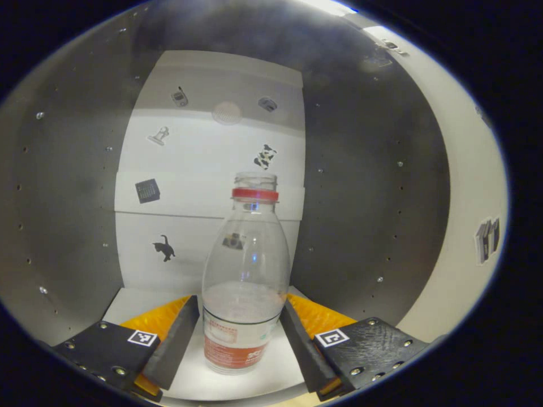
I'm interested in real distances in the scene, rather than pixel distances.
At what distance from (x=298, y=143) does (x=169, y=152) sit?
0.263 metres

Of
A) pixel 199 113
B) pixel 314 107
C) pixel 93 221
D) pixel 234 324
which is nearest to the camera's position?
pixel 234 324

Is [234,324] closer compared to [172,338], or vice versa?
[172,338]

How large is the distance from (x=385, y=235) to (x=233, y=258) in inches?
7.83

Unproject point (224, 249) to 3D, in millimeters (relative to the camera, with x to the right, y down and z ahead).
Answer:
(-29, 33, 106)

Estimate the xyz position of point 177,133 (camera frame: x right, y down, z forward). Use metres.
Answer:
(-0.162, -0.146, 0.270)

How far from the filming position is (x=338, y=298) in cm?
24.7

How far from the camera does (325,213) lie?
316 millimetres

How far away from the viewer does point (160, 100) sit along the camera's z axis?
0.248m

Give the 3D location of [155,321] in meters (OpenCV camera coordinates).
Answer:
(-0.071, 0.090, 0.076)

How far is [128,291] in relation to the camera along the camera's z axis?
8.74 inches

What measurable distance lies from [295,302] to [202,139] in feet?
1.026

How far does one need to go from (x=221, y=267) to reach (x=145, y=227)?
237 millimetres

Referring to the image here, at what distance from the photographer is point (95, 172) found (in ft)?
0.486

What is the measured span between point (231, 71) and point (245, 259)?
0.443 m

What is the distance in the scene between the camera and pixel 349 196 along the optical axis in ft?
0.877

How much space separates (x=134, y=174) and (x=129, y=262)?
0.184 meters

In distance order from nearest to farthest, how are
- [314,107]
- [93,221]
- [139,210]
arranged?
[93,221]
[139,210]
[314,107]

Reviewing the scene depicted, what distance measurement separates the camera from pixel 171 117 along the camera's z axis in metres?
0.263

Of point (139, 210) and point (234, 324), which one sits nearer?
point (234, 324)

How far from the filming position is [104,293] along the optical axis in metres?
0.150

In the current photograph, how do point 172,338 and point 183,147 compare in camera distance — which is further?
point 183,147

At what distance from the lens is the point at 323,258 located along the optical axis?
303mm
